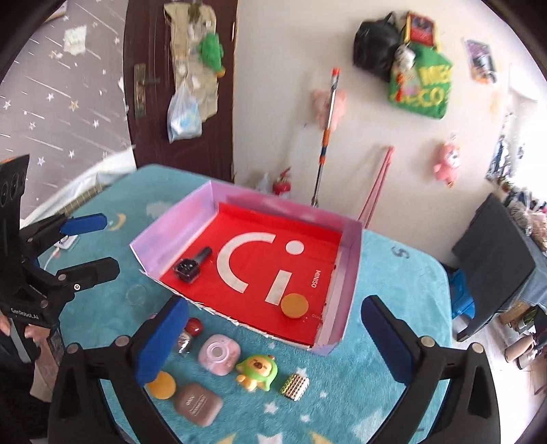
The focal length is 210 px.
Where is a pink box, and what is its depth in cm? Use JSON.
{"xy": [171, 232], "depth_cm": 34.6}
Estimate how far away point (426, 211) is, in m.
1.094
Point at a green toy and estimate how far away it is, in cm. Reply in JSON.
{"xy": [256, 371], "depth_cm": 19.2}
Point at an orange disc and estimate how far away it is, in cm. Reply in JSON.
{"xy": [295, 306], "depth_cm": 27.0}
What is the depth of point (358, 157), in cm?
111.6
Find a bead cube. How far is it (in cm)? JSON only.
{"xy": [296, 386], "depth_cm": 18.7}
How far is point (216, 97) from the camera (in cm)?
101.3
